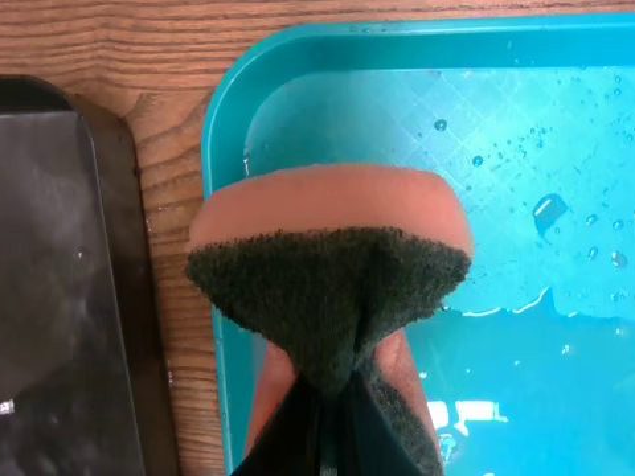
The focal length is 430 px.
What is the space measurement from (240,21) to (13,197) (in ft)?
0.437

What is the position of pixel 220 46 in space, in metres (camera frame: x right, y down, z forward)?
(-0.041, -0.081, 0.183)

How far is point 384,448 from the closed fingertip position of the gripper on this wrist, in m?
0.036

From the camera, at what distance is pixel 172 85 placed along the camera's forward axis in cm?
18.8

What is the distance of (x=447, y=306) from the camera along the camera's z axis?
0.637 feet

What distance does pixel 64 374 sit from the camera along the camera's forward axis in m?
0.222

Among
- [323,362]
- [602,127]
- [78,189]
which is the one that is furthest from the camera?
[78,189]

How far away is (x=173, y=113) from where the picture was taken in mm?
191

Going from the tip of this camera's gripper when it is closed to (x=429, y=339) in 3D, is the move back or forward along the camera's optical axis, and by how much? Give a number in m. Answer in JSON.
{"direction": "forward", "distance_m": 0.104}

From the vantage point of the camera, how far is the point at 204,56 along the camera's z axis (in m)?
0.184

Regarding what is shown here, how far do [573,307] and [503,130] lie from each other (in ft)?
0.281

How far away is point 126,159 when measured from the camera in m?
0.184

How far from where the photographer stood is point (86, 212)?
0.661 ft

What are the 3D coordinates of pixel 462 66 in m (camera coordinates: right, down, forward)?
(0.059, -0.069, 0.172)

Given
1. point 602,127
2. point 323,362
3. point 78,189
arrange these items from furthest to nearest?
point 78,189
point 602,127
point 323,362

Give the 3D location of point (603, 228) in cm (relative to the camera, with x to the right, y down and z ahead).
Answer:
(12.3, -0.4, 18.0)

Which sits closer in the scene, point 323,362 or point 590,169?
point 323,362

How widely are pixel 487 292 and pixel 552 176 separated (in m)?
0.057

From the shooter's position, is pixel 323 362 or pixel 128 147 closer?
pixel 323 362

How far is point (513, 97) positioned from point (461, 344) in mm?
111

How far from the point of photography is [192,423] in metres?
0.225

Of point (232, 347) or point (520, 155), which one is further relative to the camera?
point (232, 347)

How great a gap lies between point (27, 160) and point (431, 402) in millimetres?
221

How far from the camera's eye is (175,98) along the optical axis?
18.9 cm

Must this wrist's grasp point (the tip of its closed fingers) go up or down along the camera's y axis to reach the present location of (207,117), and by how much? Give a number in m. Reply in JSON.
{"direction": "up", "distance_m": 0.082}

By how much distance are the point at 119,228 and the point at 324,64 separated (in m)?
0.107

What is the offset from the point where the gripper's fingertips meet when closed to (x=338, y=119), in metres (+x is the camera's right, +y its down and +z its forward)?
(0.007, -0.084, 0.087)
